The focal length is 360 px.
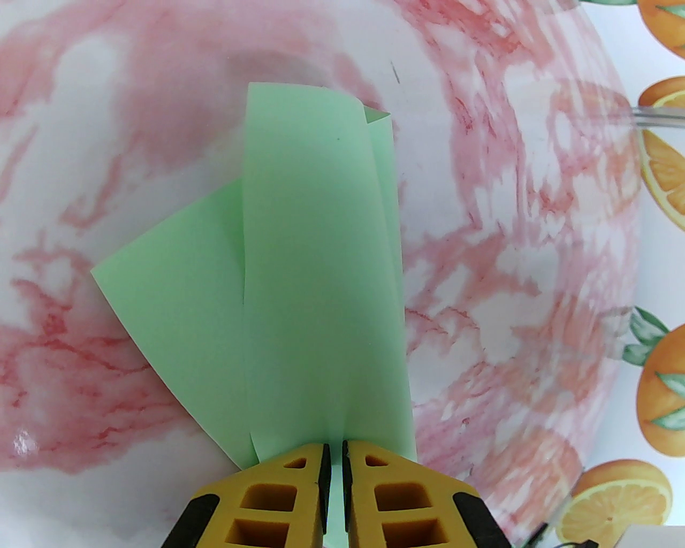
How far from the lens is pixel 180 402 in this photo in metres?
0.069

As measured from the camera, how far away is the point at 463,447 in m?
0.139

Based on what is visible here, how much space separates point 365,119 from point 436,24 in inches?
2.24

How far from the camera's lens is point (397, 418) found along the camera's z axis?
3.91 inches

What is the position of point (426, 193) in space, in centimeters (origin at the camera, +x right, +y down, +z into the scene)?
(2.7, -2.4, 10.1)

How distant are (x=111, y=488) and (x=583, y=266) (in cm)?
27.4

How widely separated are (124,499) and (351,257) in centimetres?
8.2

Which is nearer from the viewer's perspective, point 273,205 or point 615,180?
point 273,205

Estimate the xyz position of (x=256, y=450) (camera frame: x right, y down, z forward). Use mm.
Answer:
(-19, 43, 80)

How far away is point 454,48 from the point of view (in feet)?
0.335

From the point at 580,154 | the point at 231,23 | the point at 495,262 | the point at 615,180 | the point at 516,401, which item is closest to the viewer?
the point at 231,23

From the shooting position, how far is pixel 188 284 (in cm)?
6.7

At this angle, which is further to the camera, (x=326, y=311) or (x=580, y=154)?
(x=580, y=154)

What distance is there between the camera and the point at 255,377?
0.078 metres

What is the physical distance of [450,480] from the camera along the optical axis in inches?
2.63

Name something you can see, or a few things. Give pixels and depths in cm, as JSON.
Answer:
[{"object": "paper plane", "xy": [316, 267], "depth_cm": 8.0}]

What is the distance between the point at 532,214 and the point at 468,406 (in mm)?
89

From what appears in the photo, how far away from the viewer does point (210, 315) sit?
0.231ft
